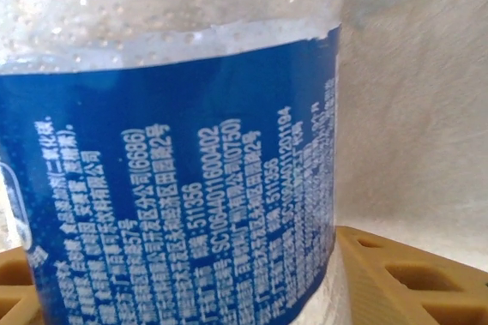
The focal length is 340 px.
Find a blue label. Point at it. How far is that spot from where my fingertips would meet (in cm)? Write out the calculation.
Where the fingertips would meet: at (220, 242), depth ≈ 9.4 cm
Blue label: at (170, 186), depth ≈ 4.9 cm
Forward = object depth - fingertip depth = 4.9 - 9.4 = -4.5 cm
Right of the fingertips ≈ -0.8 cm
Down from the fingertips ≈ -2.4 cm
Straight-line distance = √(forward² + right² + down²) = √((-4.5)² + (-0.8)² + (-2.4)²) = 5.2 cm
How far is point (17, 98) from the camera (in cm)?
4.7
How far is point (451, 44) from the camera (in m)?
0.081
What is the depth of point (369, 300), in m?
0.065
